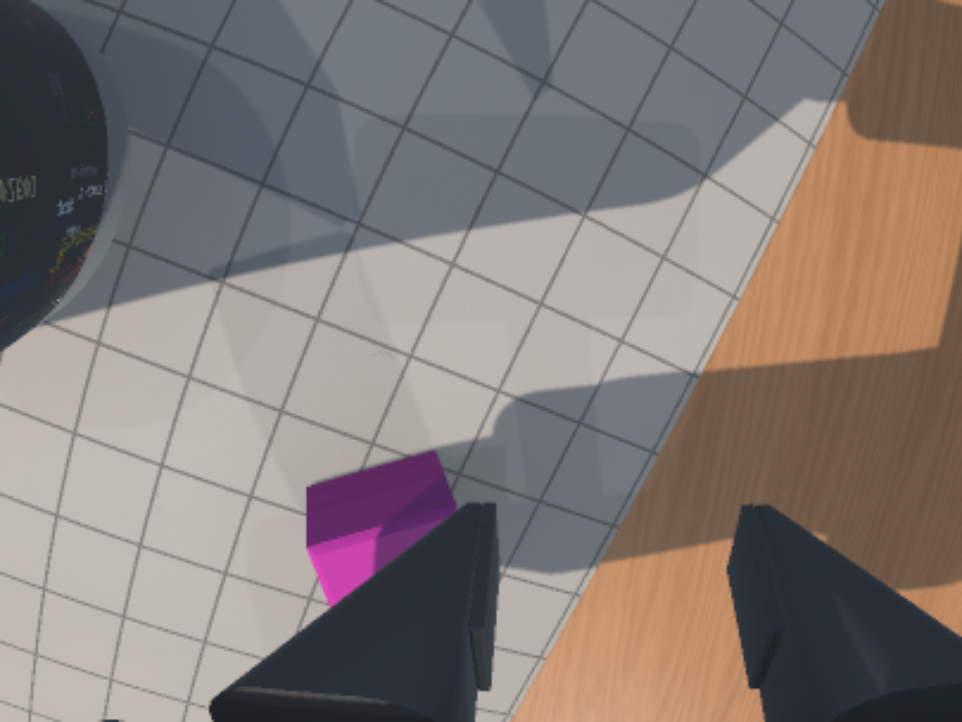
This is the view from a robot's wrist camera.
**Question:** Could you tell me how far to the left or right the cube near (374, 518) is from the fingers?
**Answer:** left: 1.7 inches

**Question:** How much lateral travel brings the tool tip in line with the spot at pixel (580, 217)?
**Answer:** left: 0.2 inches

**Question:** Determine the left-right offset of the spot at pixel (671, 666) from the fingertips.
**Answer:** right: 0.8 inches

